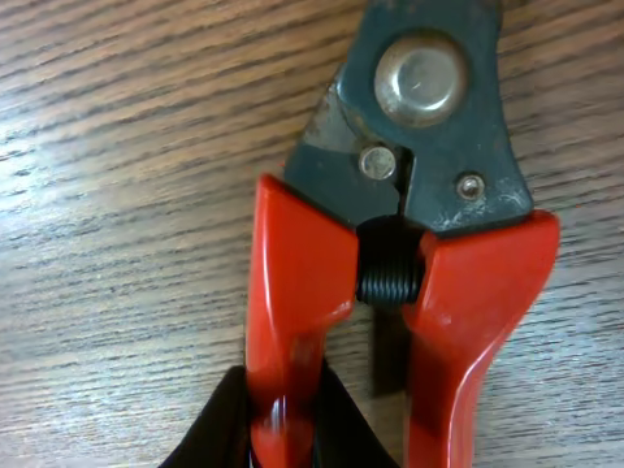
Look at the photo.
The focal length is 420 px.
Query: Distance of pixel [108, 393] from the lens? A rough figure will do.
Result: 10 centimeters
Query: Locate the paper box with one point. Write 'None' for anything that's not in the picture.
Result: None
